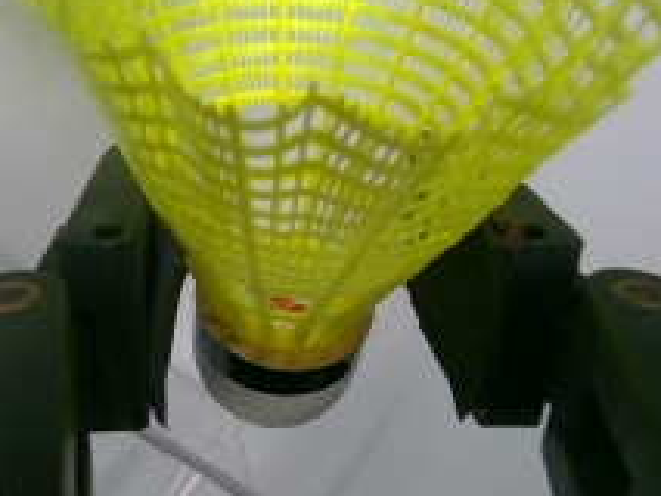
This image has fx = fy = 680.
Question: Distance from pixel x=473, y=373 to pixel x=76, y=317?
(A) 0.051 m
(B) 0.035 m
Answer: (A) 0.051 m

Question: Would you say pixel x=76, y=317 lies more than 0.13 m from where the camera is?
(A) No
(B) Yes
Answer: (A) No

Question: Pixel x=299, y=444 is how far from pixel x=575, y=172?
(A) 0.035 m
(B) 0.068 m
(C) 0.130 m
(D) 0.018 m
Answer: (C) 0.130 m

Question: Which of these two is further from the camera: pixel x=299, y=444, pixel x=473, y=373?
(A) pixel x=299, y=444
(B) pixel x=473, y=373
Answer: (A) pixel x=299, y=444

